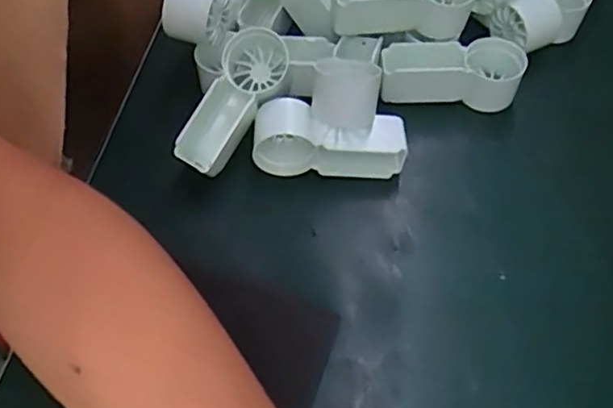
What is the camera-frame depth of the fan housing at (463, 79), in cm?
42.4
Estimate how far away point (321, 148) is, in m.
0.378
